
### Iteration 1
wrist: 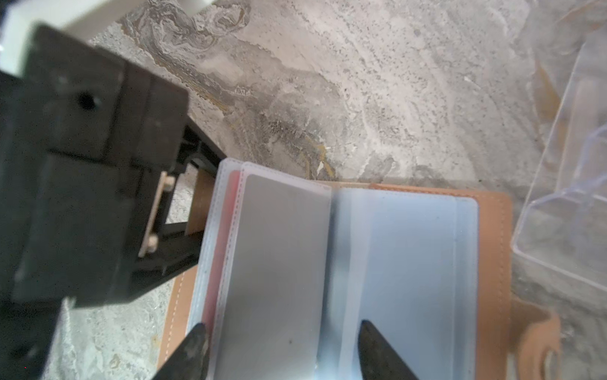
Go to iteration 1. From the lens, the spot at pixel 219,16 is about 18.1 centimetres away.

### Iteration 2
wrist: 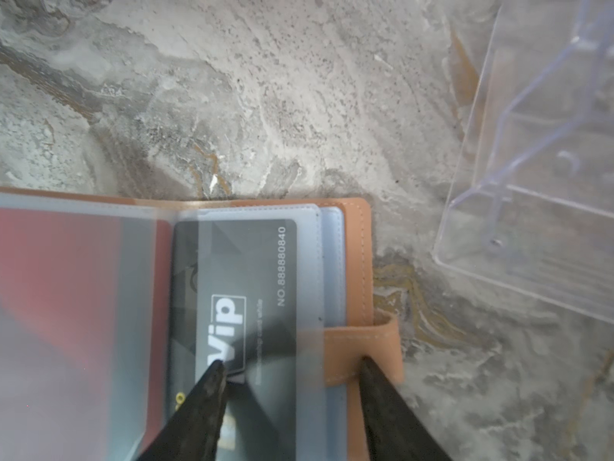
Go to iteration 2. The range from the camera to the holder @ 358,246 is 10.3 centimetres.
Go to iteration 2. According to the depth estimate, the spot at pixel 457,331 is 10.2 centimetres from the camera.
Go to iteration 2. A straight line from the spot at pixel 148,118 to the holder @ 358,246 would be 11.5 centimetres long.
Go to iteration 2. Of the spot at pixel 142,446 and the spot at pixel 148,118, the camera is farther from the spot at pixel 148,118.
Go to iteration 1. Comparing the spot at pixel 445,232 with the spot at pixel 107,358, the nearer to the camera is the spot at pixel 445,232.
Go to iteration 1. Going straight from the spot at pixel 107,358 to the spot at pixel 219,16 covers 23.2 centimetres.
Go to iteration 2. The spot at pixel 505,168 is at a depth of 10.5 centimetres.
